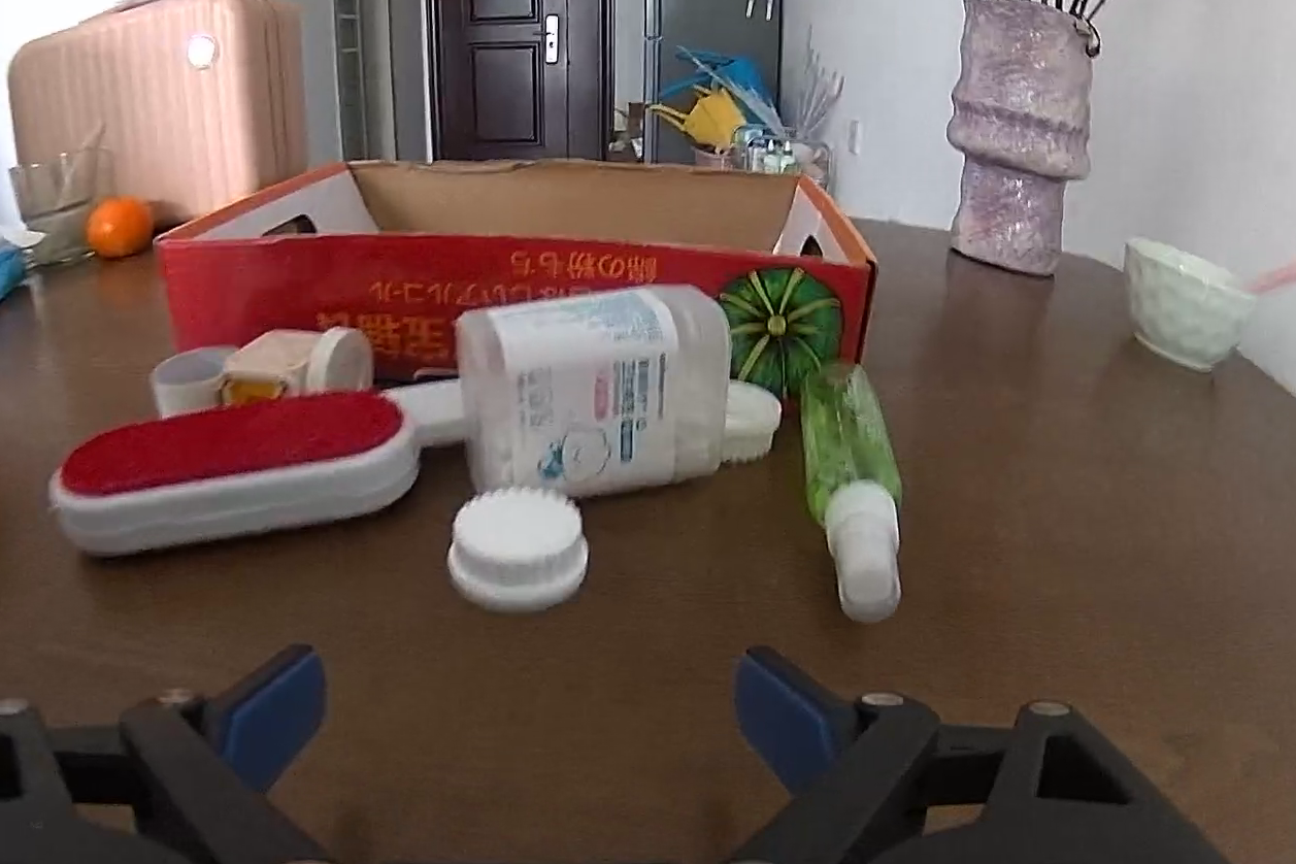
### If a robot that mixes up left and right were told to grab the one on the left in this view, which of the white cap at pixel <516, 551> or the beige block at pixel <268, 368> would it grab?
the white cap

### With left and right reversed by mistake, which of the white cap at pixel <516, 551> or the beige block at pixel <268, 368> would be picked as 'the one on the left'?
the white cap

